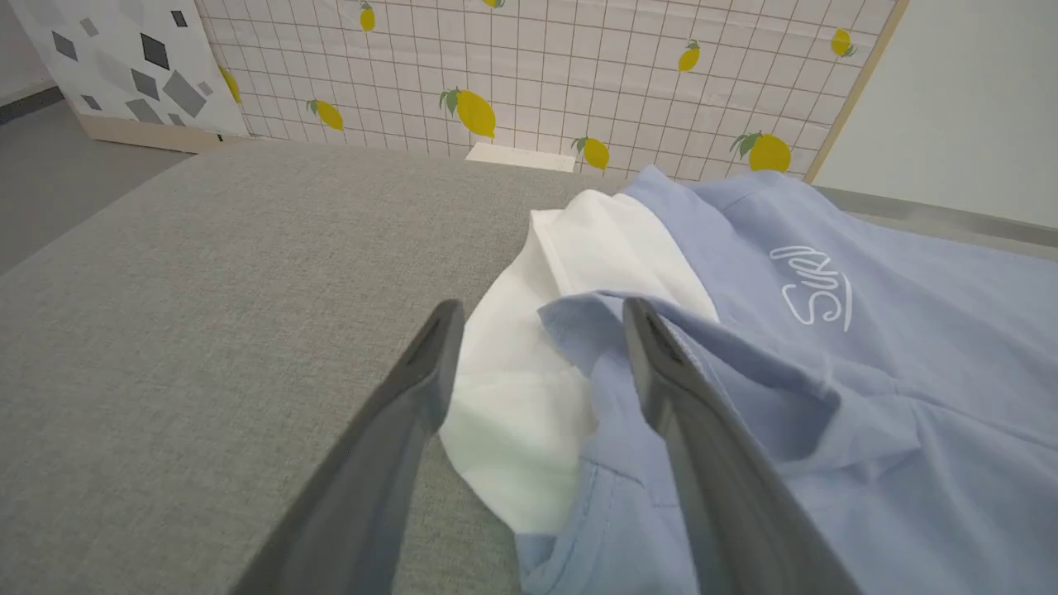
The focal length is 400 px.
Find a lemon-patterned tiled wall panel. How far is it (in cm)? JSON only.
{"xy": [537, 66], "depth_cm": 74.8}
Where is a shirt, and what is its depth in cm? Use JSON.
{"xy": [826, 373], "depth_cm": 15.5}
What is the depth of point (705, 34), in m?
0.666
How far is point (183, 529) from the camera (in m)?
0.137
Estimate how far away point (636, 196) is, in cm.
23.4
